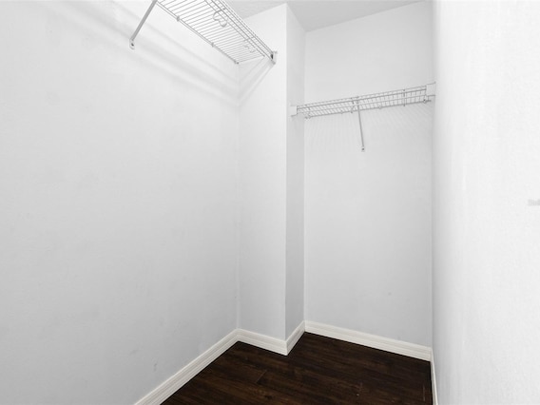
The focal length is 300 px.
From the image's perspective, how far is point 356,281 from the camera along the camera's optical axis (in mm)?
2334

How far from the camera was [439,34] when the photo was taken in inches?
49.6

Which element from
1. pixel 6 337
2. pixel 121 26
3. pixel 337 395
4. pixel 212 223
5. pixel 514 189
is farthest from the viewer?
pixel 212 223

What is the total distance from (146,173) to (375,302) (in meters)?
1.85

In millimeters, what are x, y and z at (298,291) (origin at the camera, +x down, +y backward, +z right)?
(713, -2395, 221)

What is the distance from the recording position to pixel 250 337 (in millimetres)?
2289

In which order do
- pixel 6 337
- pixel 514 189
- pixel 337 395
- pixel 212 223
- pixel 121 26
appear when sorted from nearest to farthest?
pixel 514 189, pixel 6 337, pixel 121 26, pixel 337 395, pixel 212 223

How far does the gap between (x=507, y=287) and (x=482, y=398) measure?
235mm

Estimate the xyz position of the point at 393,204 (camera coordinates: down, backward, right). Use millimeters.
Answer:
(17, -2209, 895)

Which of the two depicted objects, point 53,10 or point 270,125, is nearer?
point 53,10

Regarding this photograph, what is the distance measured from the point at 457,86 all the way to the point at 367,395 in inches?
67.8

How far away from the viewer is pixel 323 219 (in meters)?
2.44

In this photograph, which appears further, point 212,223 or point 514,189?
point 212,223

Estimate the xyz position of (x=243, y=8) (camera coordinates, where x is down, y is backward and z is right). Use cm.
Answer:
(-142, -215, -19)

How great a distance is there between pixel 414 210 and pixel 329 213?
0.61 metres

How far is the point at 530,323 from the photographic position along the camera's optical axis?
274 mm

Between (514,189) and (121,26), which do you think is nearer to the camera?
(514,189)

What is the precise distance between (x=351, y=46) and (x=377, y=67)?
28 centimetres

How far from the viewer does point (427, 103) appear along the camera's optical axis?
210 cm

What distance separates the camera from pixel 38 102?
1079 mm

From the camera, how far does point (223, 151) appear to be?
219 cm

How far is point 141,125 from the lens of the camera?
59.5 inches

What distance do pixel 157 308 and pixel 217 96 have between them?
1.45 metres
